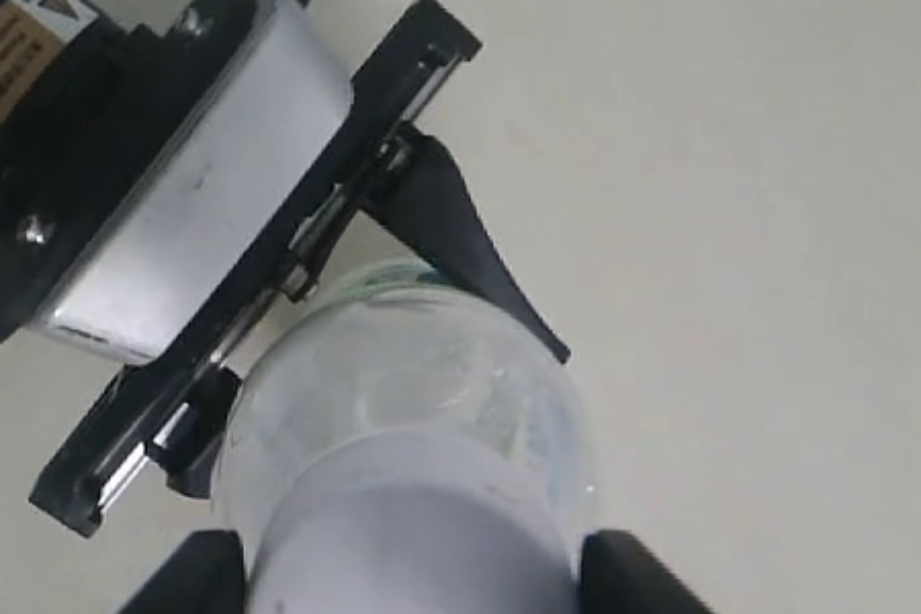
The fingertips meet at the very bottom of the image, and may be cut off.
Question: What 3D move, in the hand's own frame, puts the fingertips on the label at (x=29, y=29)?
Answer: left 0.082m, up 0.056m, forward 0.133m

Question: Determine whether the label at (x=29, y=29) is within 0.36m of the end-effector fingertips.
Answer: yes

